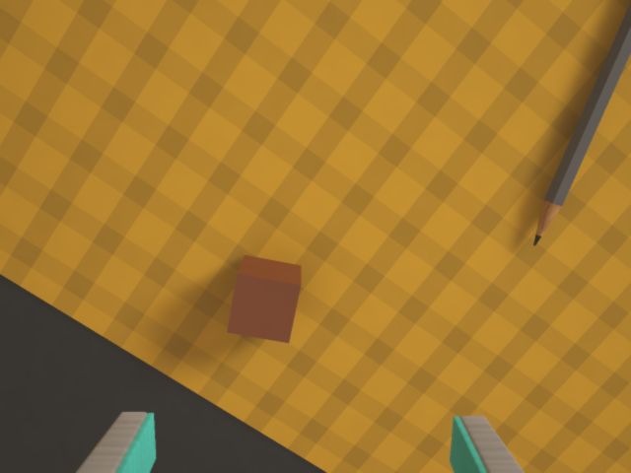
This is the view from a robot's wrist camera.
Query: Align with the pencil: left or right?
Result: right
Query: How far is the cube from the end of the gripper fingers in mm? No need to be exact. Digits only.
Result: 104
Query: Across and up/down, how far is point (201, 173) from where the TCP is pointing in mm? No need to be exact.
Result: left by 46, up by 47
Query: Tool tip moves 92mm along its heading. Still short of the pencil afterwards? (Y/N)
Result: Y
